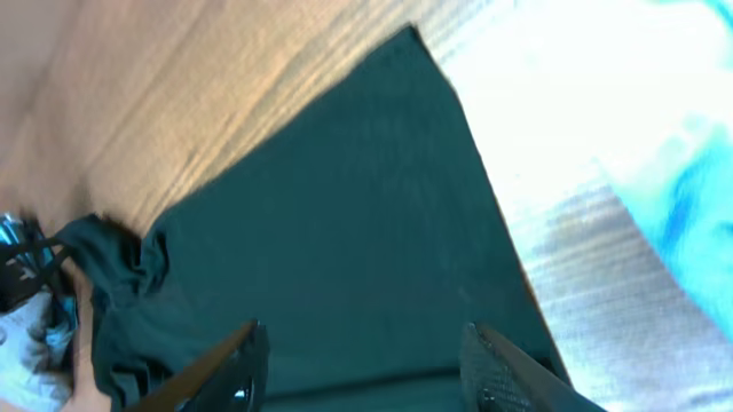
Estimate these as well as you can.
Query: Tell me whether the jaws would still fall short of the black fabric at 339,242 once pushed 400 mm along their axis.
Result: Nope.
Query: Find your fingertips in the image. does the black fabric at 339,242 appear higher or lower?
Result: The black fabric at 339,242 is higher in the image.
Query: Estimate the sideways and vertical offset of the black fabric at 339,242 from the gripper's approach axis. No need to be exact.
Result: Move the gripper 19 mm to the left and 72 mm down.
